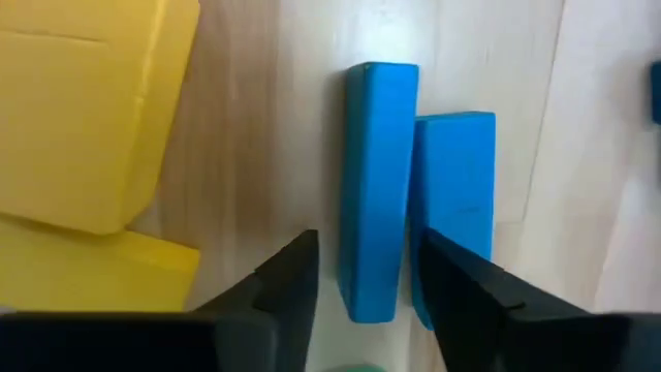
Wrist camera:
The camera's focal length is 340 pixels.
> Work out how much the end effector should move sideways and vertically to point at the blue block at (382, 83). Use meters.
I'd say 0.002 m right and 0.051 m up.
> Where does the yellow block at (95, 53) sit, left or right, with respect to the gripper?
Going by the photo, left.
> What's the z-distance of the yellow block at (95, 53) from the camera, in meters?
0.067 m, roughly.
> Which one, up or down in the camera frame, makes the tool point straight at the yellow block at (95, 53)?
Go up to aim at the yellow block at (95, 53).
